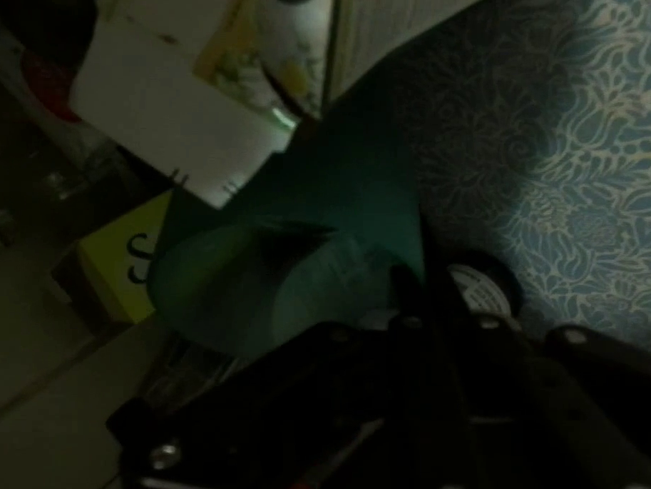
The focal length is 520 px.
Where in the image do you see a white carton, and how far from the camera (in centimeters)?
(167, 93), 13.0 centimeters

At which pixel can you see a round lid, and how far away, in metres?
(479, 290), 0.257 metres

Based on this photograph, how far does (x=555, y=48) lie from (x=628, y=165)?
0.052 meters

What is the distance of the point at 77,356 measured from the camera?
0.324m

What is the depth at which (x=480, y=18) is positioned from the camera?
0.206 meters

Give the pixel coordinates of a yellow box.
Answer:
(120,258)

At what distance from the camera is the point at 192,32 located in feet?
0.419

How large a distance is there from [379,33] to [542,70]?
98 millimetres

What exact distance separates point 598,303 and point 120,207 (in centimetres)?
25.8

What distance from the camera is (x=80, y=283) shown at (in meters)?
0.268

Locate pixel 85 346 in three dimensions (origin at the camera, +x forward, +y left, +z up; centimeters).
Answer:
(32.5, 15.0, -6.4)

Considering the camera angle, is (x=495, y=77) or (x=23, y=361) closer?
(x=495, y=77)

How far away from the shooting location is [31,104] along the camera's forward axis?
21.7 centimetres

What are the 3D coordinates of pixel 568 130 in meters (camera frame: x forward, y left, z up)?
(0.206, -0.095, 0.045)

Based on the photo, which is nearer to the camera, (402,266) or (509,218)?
(402,266)

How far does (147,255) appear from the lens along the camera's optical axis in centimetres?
25.9

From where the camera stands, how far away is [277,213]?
142 mm

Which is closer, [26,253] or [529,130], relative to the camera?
[529,130]

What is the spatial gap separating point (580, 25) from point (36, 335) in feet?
1.046

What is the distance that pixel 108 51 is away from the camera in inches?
5.28

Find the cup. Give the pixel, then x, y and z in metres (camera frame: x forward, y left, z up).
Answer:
(318, 200), at (0.147, 0.002, 0.012)
